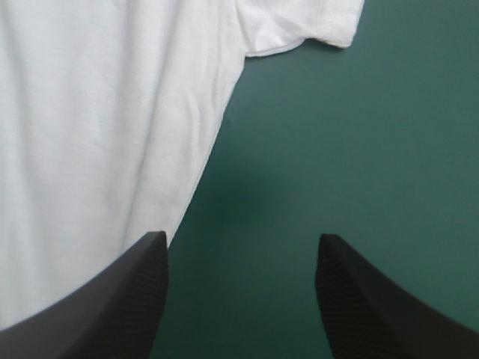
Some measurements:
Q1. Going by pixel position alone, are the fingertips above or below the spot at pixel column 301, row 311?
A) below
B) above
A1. B) above

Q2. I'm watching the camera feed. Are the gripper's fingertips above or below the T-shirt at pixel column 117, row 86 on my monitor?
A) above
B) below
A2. B) below

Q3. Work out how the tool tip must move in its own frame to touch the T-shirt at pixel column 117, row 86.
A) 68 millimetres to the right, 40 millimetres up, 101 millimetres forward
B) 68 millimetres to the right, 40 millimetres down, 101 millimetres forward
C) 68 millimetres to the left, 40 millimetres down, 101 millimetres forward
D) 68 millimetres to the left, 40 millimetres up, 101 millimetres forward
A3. D) 68 millimetres to the left, 40 millimetres up, 101 millimetres forward

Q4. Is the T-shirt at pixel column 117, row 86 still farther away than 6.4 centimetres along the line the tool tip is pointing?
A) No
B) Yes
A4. B) Yes

